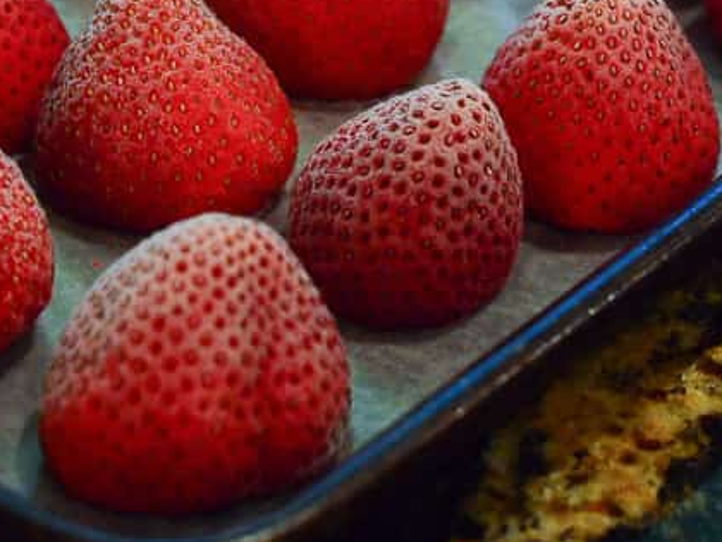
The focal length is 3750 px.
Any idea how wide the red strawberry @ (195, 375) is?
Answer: Maybe 1.4 inches.
